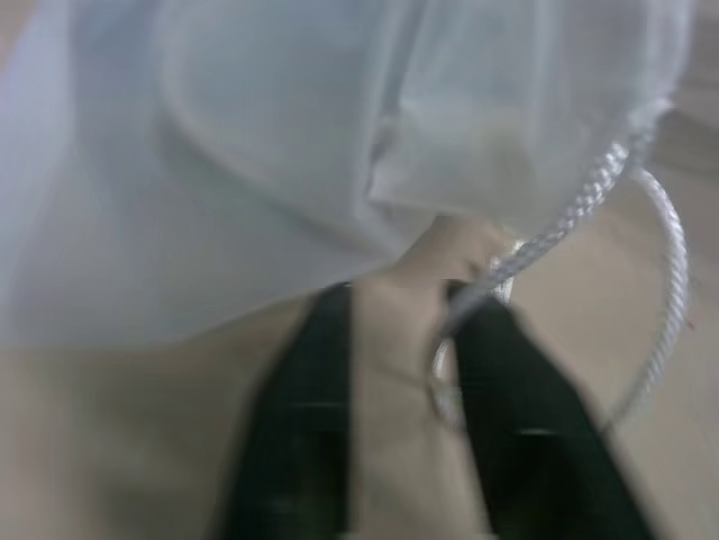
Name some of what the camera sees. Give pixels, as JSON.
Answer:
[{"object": "thin white cord", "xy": [583, 203]}]

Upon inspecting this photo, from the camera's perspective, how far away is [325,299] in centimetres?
8.5

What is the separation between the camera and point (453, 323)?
0.083 metres

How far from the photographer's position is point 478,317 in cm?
8.1

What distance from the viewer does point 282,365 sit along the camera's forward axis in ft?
0.238

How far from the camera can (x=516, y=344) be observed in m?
0.075

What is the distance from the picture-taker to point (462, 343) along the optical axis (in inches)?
3.13
